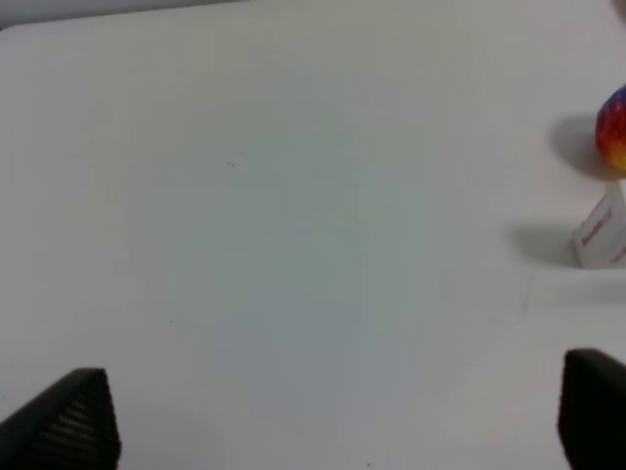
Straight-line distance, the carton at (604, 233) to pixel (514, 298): 6.9 centimetres.
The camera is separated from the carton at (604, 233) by 38.5 centimetres.
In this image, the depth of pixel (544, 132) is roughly 48.3 centimetres.
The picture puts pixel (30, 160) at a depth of 49.2 centimetres.
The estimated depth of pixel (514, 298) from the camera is 40.2 centimetres.
